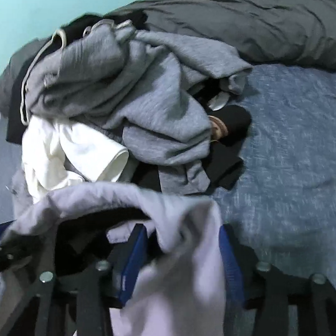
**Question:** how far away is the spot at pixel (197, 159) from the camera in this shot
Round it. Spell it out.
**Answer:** Twenty-two centimetres.

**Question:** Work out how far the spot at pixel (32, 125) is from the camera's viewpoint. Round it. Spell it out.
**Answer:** Twenty-three centimetres.

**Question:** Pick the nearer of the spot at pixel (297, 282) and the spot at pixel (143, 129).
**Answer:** The spot at pixel (297, 282).

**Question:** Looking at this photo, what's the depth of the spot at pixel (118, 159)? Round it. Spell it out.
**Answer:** Twenty centimetres.

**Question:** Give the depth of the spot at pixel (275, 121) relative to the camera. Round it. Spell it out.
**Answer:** Twenty-seven centimetres.

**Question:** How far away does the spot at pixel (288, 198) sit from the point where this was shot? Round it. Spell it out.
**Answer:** Twenty centimetres.

